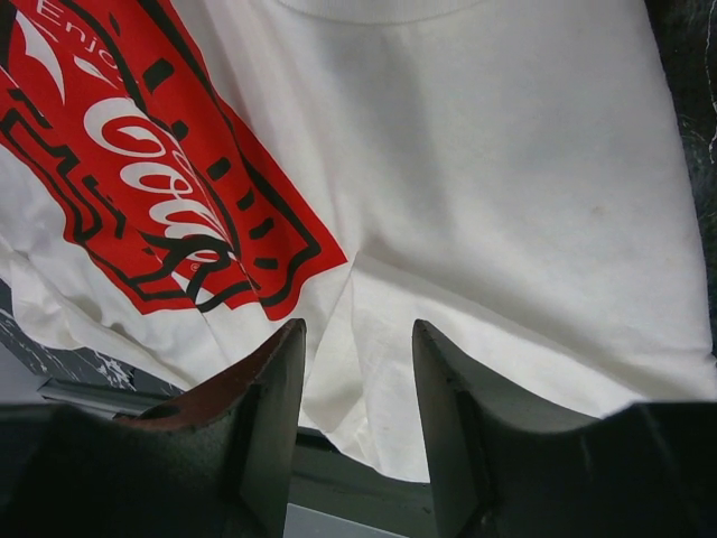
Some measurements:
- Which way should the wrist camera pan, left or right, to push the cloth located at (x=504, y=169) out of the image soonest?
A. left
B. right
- A. left
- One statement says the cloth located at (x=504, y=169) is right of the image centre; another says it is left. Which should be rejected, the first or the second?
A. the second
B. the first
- A. the second
